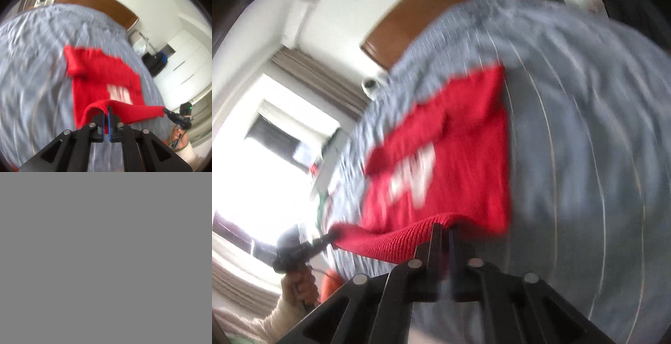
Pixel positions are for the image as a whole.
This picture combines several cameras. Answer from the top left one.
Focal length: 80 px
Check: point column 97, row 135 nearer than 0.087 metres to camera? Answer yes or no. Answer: Yes.
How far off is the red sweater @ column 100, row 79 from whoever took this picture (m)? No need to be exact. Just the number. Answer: 0.27
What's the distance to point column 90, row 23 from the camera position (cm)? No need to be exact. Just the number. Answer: 66
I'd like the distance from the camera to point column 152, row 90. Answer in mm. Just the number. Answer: 547
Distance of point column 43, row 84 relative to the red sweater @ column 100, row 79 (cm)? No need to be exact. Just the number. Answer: 18
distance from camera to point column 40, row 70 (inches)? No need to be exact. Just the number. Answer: 7
